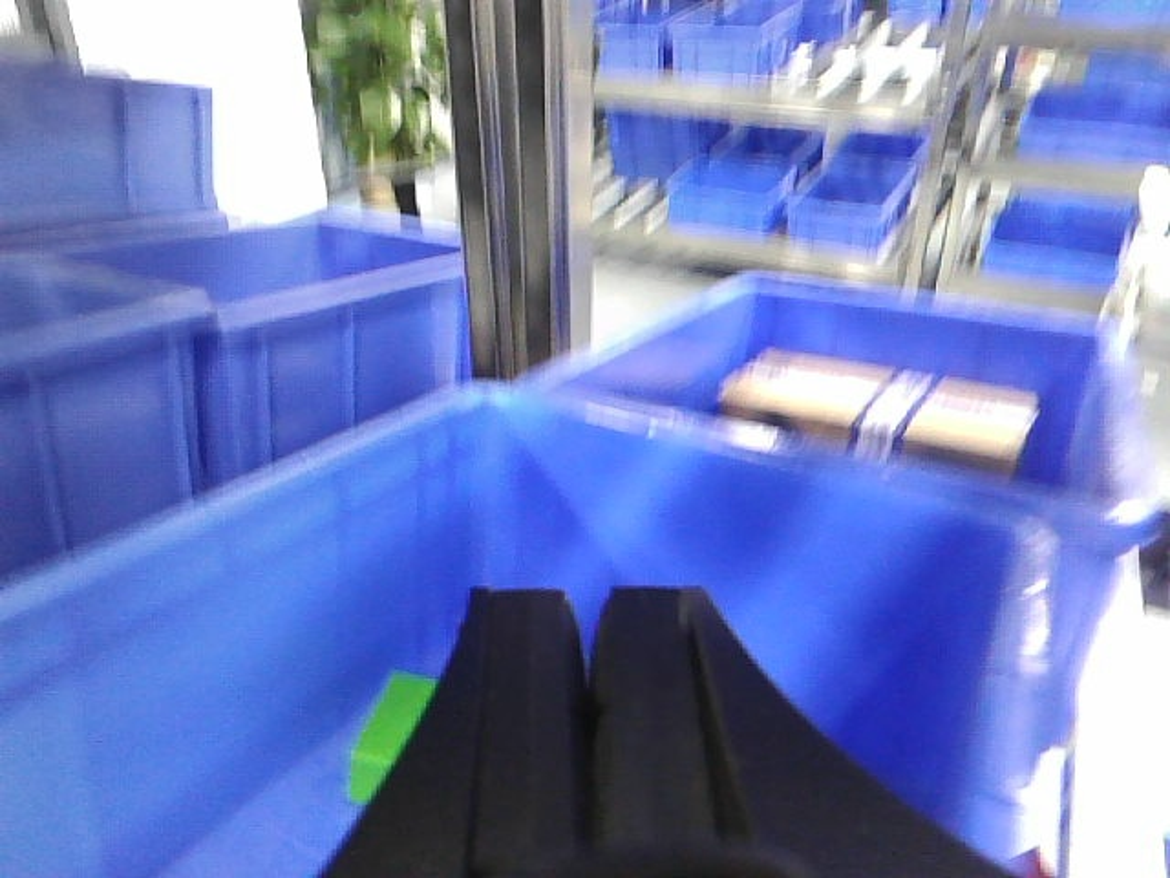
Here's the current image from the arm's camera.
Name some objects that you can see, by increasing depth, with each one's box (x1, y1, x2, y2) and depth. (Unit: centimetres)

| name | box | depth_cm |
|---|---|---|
| blue plastic bin | [0, 391, 1110, 878] | 39.5 |
| green block | [349, 671, 437, 803] | 47.4 |
| blue plastic bin | [0, 256, 210, 580] | 59.0 |
| blue plastic bin | [71, 212, 470, 485] | 75.5 |
| brown cardboard box | [903, 377, 1038, 476] | 77.3 |
| brown cardboard box | [720, 349, 896, 446] | 83.9 |
| blue plastic bin | [530, 274, 1159, 551] | 84.5 |
| blue plastic bin | [0, 62, 216, 236] | 102.4 |

